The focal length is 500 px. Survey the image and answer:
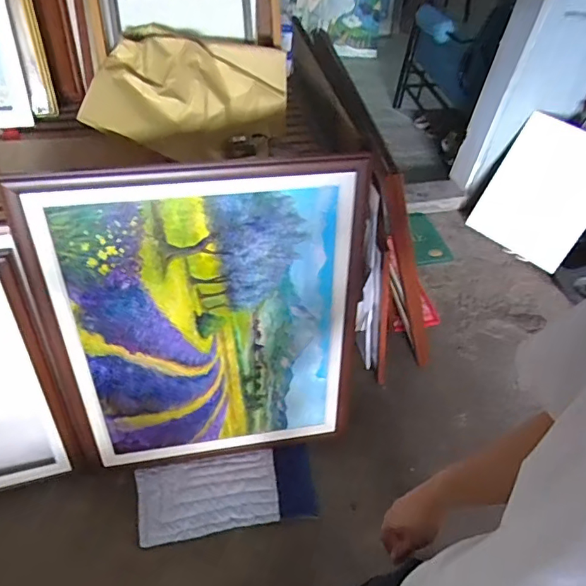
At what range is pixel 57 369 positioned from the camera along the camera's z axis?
1183mm

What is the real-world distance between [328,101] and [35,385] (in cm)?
101.9

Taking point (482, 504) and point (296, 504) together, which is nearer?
point (482, 504)

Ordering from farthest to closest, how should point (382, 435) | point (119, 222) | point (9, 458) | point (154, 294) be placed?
1. point (382, 435)
2. point (9, 458)
3. point (154, 294)
4. point (119, 222)

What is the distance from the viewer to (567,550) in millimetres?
272

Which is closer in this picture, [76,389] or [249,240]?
[249,240]

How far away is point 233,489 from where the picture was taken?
4.628 feet

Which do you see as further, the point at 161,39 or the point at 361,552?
the point at 361,552

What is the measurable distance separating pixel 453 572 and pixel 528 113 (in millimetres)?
2257

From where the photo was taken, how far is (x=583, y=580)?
0.850 ft

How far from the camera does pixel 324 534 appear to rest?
1355 mm

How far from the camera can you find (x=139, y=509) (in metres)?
1.357

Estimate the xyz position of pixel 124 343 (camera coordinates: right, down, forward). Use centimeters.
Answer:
(-39.8, 12.0, 118.6)

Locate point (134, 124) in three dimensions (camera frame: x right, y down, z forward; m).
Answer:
(-0.339, -0.360, 1.078)

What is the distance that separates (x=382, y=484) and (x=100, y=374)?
2.814ft

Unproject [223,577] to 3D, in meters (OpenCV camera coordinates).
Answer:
(-0.184, 0.748, 1.325)

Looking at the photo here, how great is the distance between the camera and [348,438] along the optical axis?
1524mm

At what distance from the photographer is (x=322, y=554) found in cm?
131.5

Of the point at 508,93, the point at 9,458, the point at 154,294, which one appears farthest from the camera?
the point at 508,93

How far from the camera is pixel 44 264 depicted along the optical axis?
103.3 centimetres

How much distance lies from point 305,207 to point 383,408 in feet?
2.591

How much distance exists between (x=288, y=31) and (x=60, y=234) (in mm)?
833

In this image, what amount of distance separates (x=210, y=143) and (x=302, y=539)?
105.2cm
